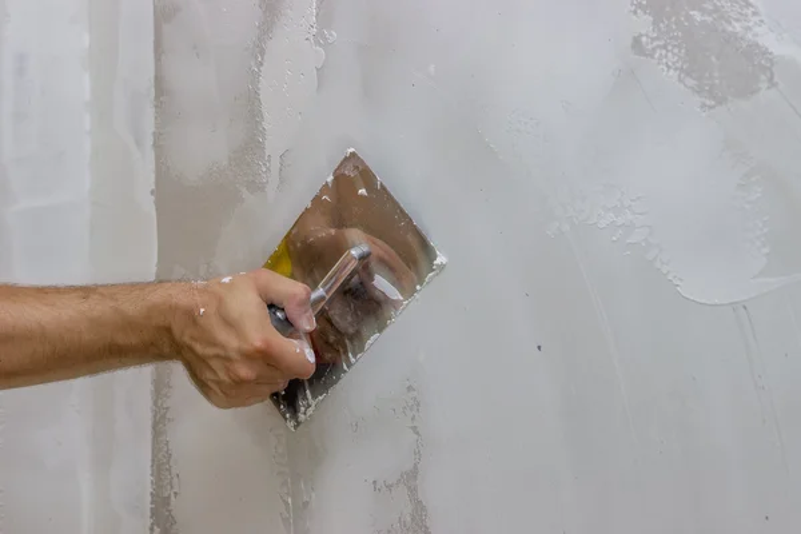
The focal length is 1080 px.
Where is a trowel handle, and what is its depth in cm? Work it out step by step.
Pixel: (323, 287)
Edges: (275, 329), (369, 247)
Apparent size = sqrt((369 - 275)^2 + (329 - 247)^2) = 125 px
True size ≈ 10.3 cm
Depth = focal length * true size / apparent size = 1080 * 10.3 / 125 = 89.0 cm
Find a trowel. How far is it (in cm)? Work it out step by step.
Pixel: (347, 274)
Edges: (294, 429), (377, 178)
Apparent size = sqrt((377 - 294)^2 + (429 - 178)^2) = 264 px
True size ≈ 22.4 cm
Depth = focal length * true size / apparent size = 1080 * 22.4 / 264 = 91.6 cm
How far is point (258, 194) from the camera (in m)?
1.033
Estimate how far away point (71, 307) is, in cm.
86.1
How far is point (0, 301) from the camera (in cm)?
83.0
